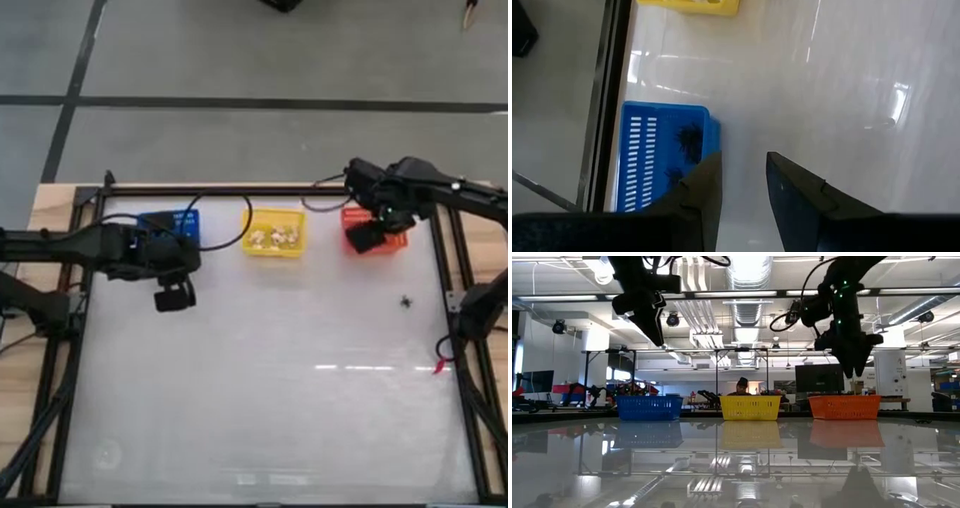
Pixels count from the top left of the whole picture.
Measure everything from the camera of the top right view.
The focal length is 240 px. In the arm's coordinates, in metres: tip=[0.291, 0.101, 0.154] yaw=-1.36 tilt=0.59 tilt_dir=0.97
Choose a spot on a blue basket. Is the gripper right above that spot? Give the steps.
Blue basket: at (664, 158)
Spot straight below the gripper: (796, 147)
Offset right in the picture ≈ -0.165 m
Offset up in the picture ≈ -0.018 m
Picture right, in the arm's axes = (cos(yaw), sin(yaw)) = (cos(-1.36), sin(-1.36)) = (0.209, -0.978)
Picture up, in the arm's axes = (-sin(yaw), cos(yaw)) = (0.978, 0.209)
Move = offset right · picture right + offset up · picture up = -0.165 · (0.209, -0.978) + (-0.018) · (0.978, 0.209) = (-0.052, 0.158) m
Goal = tip + move = (0.291, 0.101) + (-0.052, 0.158) = (0.239, 0.259) m
Length of the move = √((-0.052)² + 0.158²) = 0.166 m
Lined up (within 0.02 m)? 0.166 ≥ 0.02, so no
